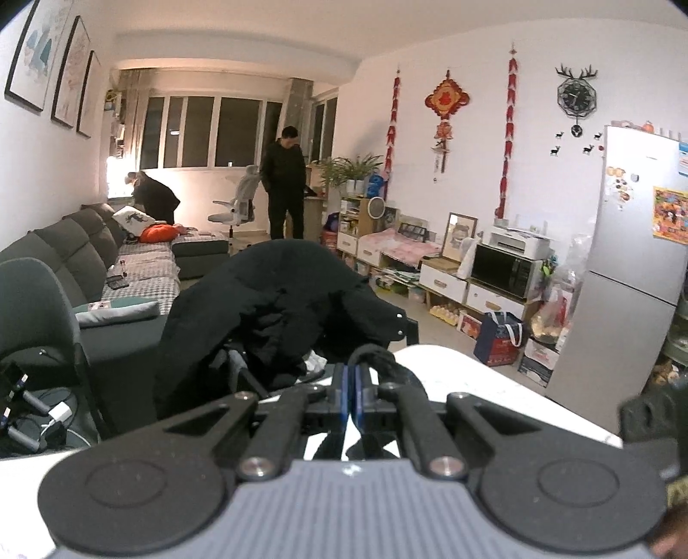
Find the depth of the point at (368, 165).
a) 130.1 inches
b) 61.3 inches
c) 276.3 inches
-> a
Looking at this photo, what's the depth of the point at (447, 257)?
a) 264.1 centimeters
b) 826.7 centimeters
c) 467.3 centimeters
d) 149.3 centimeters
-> a
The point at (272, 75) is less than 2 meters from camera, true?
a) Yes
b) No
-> b
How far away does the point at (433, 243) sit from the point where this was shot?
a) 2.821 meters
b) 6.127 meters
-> a
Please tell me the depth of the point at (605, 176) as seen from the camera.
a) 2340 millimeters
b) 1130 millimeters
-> b
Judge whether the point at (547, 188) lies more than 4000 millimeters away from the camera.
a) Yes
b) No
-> b
